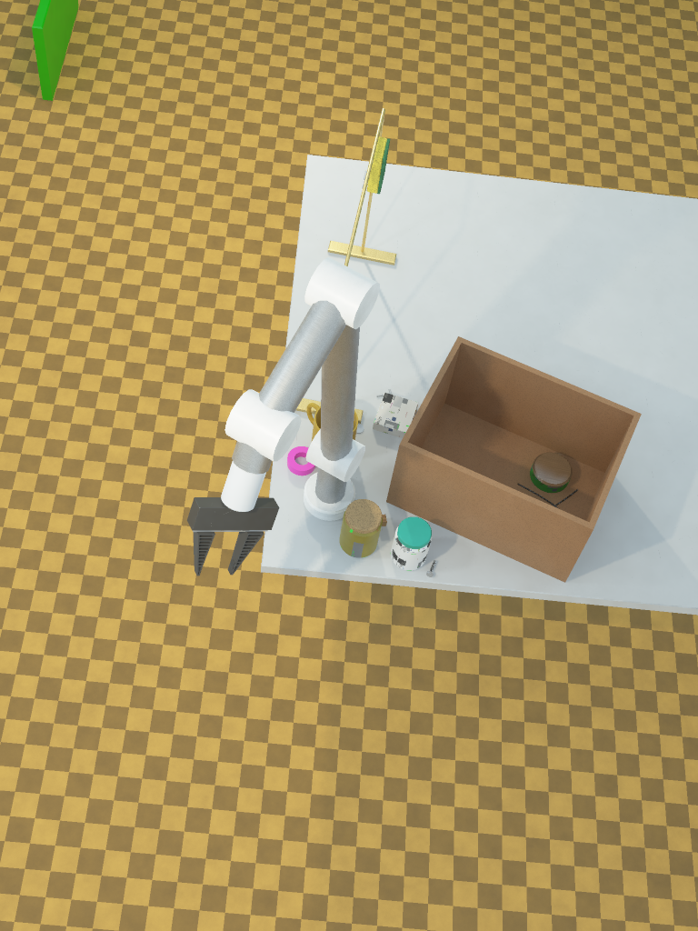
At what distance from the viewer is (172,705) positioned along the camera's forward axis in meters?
3.139

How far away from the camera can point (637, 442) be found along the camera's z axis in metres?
2.705

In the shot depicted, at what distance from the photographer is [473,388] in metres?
2.626

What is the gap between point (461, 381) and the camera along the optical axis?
262.4 cm

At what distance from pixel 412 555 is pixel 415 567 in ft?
0.195

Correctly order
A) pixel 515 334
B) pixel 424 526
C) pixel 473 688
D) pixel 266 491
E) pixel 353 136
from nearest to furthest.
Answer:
pixel 424 526
pixel 515 334
pixel 473 688
pixel 266 491
pixel 353 136

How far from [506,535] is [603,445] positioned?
12.06 inches

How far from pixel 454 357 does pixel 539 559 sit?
0.443 m

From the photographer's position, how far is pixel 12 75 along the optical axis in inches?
168.86

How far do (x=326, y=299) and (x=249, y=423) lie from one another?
221 millimetres

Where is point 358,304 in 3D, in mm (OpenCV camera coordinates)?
(14, -243, 1862)

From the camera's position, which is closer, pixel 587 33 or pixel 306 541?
pixel 306 541

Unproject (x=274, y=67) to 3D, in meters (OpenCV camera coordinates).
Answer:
(-0.269, -1.424, 4.432)

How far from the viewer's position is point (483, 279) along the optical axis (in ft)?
9.558

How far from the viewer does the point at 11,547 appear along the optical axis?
3.331 meters

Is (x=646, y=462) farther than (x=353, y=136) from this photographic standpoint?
No

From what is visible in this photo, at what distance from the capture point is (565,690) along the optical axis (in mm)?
3260

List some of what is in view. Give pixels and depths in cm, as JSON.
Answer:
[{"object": "sponge", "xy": [378, 166], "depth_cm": 250.3}]
